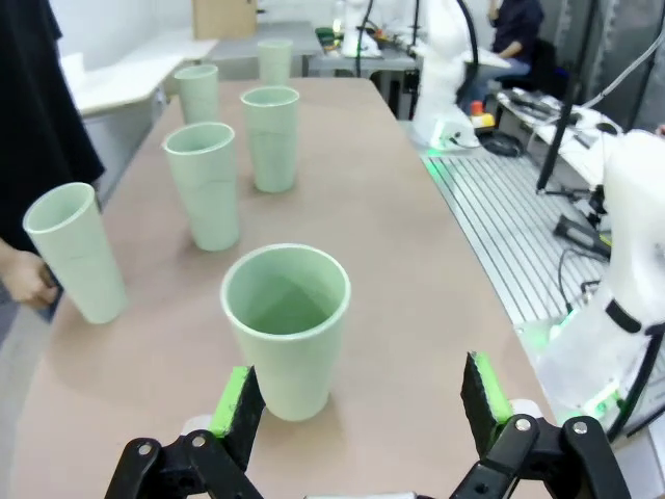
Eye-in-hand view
Please report how much more distance separates the camera from pixel [120, 177] than from pixel [504, 413].
Answer: 90 in.
Is pixel [379, 111] further away from the camera than pixel [360, 220]? Write 1 for yes and 0 for no.
Answer: 1
how far between pixel [517, 166] and pixel [341, 244]
Answer: 31 in.
Give me the direct distance from pixel [120, 177] to pixel [504, 413].
Answer: 113 in.
Is pixel [454, 470] set back farther from the camera than pixel [341, 244]? Write 1 for yes and 0 for no.
Answer: 0
what's the real distance pixel [360, 220] to pixel [379, 111]
Answer: 18 in.
